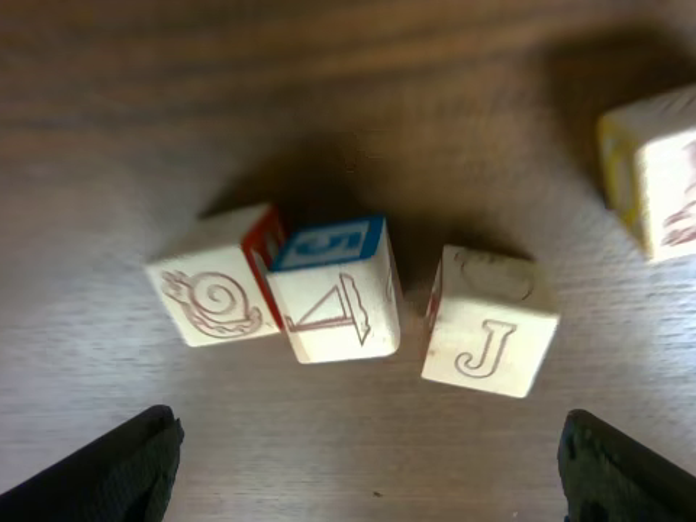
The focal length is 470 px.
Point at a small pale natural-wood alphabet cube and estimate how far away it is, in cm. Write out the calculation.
Location: (492, 316)
Edge pixels: (478, 390), (504, 257)
Span in pixels = √((504 - 478)² + (390 - 257)²) = 136 px
Physical span ≈ 3.8 cm
Depth = focal length · physical span / span in pixels = 470 · 3.8 / 136 = 13.1 cm
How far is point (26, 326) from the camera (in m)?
0.19
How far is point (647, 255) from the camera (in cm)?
10.8
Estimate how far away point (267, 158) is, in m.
0.14
